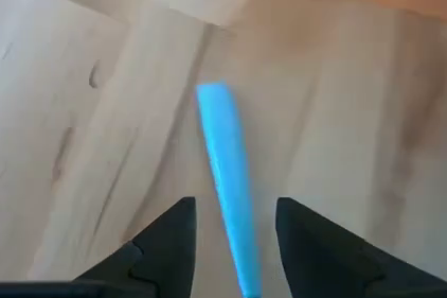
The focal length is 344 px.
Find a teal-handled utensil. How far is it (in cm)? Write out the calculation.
Location: (222, 170)
Opposite edges: (221, 214), (252, 207)
Apparent size = √((252 − 221)² + (214 − 207)²) = 32 px
Real size ≈ 1.3 cm
Depth = focal length × real size / apparent size = 344 × 1.3 / 32 = 14.0 cm
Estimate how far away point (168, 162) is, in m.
0.14
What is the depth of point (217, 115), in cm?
14.4
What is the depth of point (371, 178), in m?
0.15
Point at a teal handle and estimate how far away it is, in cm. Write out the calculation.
Location: (229, 222)
Opposite edges: (218, 195), (250, 188)
Apparent size = √((250 − 218)² + (195 − 188)²) = 33 px
Real size ≈ 1.4 cm
Depth = focal length × real size / apparent size = 344 × 1.4 / 33 = 14.6 cm
